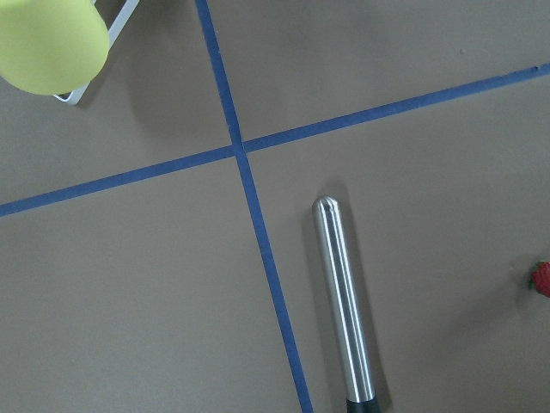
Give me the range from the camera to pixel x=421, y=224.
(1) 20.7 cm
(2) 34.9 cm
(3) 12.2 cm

2

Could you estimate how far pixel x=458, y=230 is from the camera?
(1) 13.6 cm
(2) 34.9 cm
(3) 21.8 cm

2

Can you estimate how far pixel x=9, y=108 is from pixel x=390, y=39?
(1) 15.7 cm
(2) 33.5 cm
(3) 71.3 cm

2

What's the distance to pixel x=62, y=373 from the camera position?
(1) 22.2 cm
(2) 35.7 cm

2

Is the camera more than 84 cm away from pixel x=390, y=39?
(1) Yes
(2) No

2

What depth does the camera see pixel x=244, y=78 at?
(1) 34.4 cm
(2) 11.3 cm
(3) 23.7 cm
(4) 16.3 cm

1

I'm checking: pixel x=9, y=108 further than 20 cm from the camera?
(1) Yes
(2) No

1

